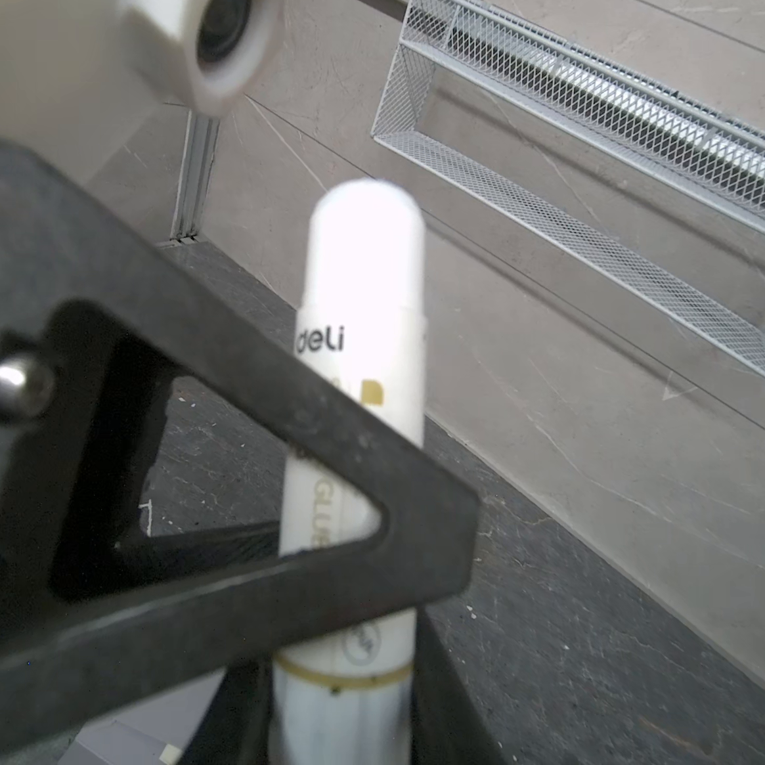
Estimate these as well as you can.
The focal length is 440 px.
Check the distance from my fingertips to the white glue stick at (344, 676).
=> about 1.3 inches
